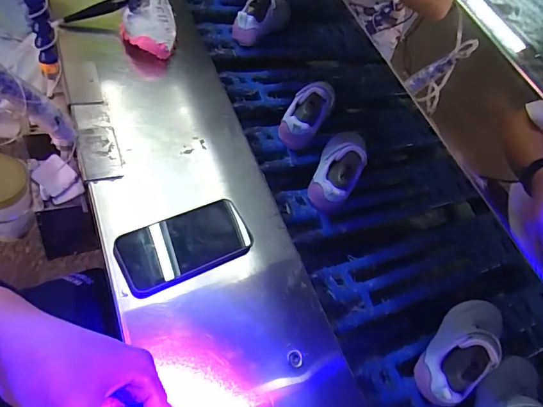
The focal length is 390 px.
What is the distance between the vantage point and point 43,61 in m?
0.58

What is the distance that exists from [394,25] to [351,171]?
625 mm

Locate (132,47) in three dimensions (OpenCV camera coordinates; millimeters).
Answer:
(-234, -262, 664)

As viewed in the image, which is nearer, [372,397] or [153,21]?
[372,397]

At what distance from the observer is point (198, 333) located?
464mm

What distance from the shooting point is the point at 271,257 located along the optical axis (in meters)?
0.54

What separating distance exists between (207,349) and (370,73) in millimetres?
696

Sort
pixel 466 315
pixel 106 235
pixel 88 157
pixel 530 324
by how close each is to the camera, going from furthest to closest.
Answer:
1. pixel 530 324
2. pixel 466 315
3. pixel 88 157
4. pixel 106 235

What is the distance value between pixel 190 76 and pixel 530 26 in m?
0.53

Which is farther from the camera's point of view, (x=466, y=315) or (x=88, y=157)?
(x=466, y=315)

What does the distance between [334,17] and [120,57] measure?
58.0 centimetres

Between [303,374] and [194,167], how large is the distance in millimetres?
316

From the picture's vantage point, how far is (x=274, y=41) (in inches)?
33.91

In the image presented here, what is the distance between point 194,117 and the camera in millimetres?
638

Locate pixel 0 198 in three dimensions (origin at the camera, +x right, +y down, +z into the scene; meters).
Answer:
(-0.347, -0.006, 0.505)

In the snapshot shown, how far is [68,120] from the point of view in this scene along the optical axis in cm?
50.5

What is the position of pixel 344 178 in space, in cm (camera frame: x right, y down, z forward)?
(11.2, -3.9, 60.4)

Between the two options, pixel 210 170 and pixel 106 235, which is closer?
pixel 106 235

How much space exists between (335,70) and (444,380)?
2.084 ft

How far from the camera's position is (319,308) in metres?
0.52

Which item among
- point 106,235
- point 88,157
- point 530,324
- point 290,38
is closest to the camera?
point 106,235

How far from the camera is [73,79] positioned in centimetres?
59.5

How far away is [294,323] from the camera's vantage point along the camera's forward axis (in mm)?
501
